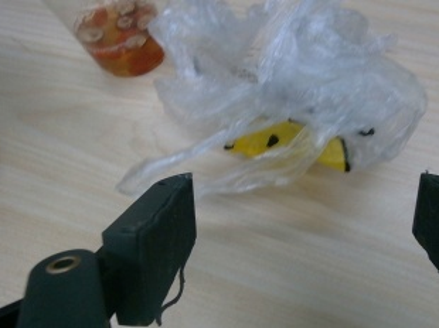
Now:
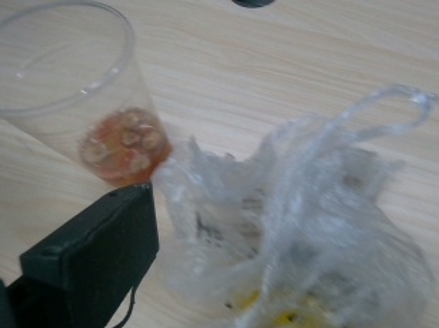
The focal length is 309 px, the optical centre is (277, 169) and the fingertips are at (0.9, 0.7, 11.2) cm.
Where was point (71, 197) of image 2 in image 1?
[69, 85]
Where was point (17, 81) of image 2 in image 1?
out of view
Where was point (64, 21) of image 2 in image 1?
out of view
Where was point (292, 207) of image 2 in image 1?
[286, 45]
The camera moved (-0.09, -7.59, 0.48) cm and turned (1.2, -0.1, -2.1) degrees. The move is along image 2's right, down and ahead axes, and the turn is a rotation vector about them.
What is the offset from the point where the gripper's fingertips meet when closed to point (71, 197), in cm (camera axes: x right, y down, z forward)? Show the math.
Match in image 1: (69, 85)
Lens distortion: small
Corrected for the turn = (69, 85) rotated by (-1.2, 0.1, 2.1) degrees = (74, 85)
Disparity in y = 85 - 197 = -112 px
Pixels from centre = 85 - 169 = -84 px
Depth = (focal length * move down - pixels from centre * move ahead) / disparity = (309 * (-7.59) - (-84) * 0.48) / (-112) = (-2345.31 - (-40.32)) / (-112) = -2304.99 / (-112) = 20.6 cm
Right of the camera = (x - centre x) * depth / focal length = (71 - 277) * 20.6 / 309 = -13.7 cm
Down from the camera = (y - centre y) * depth / focal length = (197 - 169) * 20.6 / 309 = 1.9 cm
Offset = (right, down, depth) - fingertips = (-13.7, 1.9, 20.6) - (0.9, 0.7, 11.2) = (-14.6, 1.2, 9.4) cm
Is that point where the fingertips would close? no
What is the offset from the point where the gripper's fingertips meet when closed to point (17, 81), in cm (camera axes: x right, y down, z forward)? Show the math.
Match in image 1: out of view, so can't triangulate
Estimated depth ≈ 15.0 cm
Right of the camera = (x - centre x) * depth / focal length = (17 - 277) * 15.0 / 309 = -12.6 cm
Down from the camera = (y - centre y) * depth / focal length = (81 - 169) * 15.0 / 309 = -4.3 cm
Offset = (right, down, depth) - fingertips = (-12.6, -4.3, 15.0) - (0.9, 0.7, 11.2) = (-13.5, -5.0, 3.8) cm
Is that point where the fingertips would close? no
